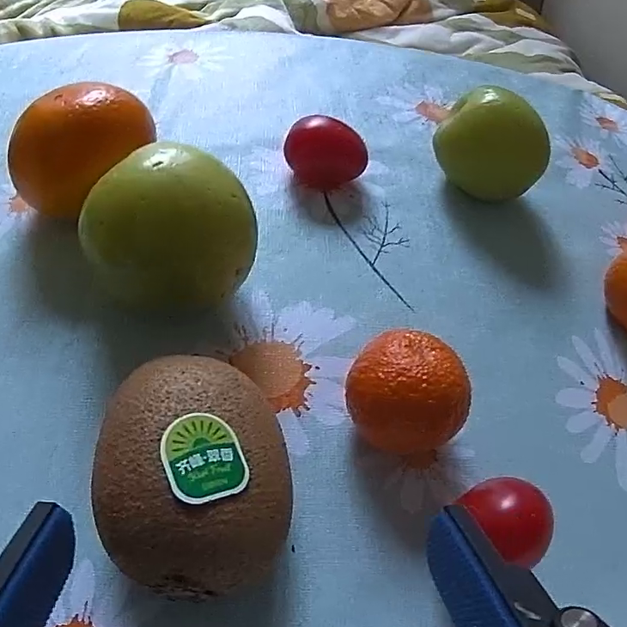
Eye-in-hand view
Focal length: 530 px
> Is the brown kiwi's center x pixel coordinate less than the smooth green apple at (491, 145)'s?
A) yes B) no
A
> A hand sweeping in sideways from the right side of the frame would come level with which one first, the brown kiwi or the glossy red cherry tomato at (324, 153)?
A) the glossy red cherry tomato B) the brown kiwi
A
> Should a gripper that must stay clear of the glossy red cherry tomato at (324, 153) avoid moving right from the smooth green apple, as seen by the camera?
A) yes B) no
B
